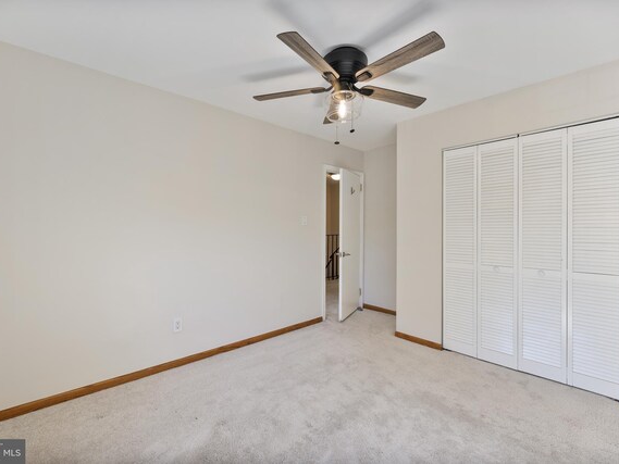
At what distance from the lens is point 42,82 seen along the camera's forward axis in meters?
1.91

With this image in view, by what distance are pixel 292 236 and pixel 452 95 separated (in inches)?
84.5

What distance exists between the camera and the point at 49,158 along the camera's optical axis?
193 centimetres

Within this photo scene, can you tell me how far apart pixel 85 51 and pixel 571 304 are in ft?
13.1

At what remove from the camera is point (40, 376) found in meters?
1.91

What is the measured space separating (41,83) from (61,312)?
159 centimetres

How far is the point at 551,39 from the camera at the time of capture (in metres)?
1.89

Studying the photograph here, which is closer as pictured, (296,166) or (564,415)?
(564,415)

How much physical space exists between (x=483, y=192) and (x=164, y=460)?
3113mm

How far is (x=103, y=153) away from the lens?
215 centimetres

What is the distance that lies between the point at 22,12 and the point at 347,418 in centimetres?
310

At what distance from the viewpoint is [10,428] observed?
1696 mm

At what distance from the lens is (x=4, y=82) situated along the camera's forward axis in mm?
1784

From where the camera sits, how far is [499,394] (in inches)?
86.9

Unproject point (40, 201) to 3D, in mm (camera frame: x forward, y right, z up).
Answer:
(1899, -1831, 208)

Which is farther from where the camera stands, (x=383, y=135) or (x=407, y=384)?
(x=383, y=135)

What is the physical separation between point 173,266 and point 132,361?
0.81m

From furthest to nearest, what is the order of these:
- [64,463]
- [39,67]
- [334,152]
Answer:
[334,152] → [39,67] → [64,463]

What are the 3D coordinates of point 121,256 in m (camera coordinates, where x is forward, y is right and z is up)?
(2.24, -1.50, -0.20)

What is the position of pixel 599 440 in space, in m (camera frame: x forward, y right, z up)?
(1.77, 1.69, -1.22)

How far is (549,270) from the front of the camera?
7.97 feet

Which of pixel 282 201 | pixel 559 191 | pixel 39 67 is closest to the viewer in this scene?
pixel 39 67

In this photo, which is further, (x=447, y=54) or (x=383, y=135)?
(x=383, y=135)
